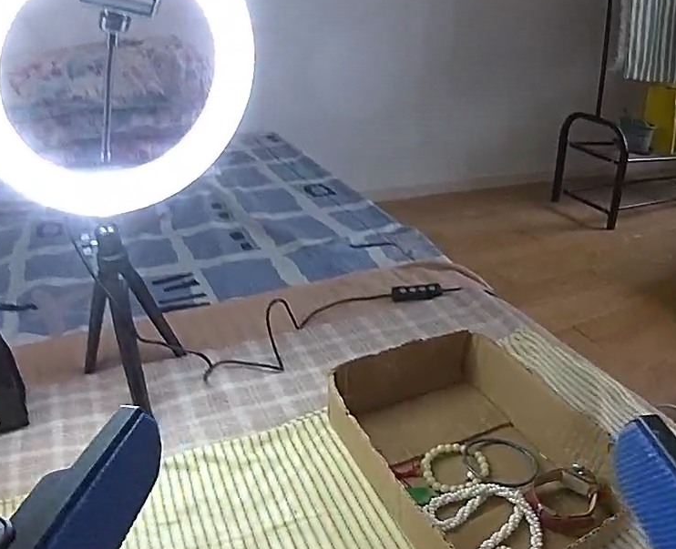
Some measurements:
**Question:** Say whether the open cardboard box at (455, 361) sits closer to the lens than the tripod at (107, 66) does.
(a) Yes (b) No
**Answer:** b

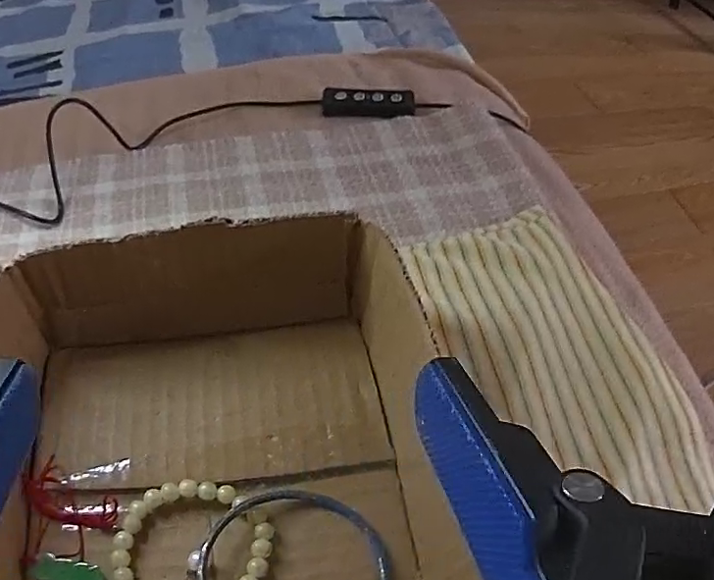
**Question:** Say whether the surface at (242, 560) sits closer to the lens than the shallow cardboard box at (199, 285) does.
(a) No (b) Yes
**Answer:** b

